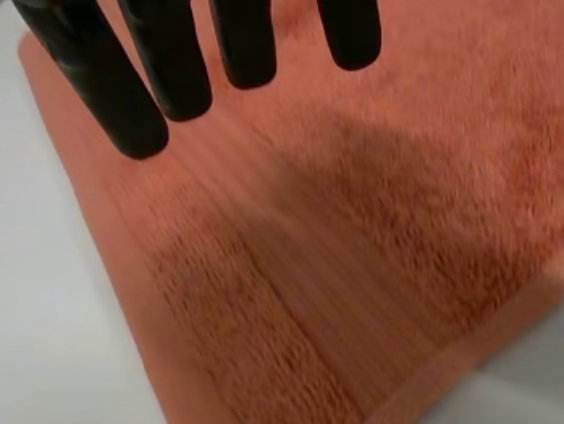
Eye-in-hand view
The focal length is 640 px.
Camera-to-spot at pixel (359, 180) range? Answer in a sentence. The camera is 19.9 centimetres from the spot at pixel (359, 180).
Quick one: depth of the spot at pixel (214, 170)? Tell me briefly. 23.3 centimetres or so.
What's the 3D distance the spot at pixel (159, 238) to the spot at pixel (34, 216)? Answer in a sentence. It's about 10.6 centimetres.
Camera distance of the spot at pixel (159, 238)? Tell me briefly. 22.5 centimetres, roughly.
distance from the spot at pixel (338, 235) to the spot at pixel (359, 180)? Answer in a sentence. That's roughly 2.1 centimetres.
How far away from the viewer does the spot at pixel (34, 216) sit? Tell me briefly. Somewhere near 30.4 centimetres.
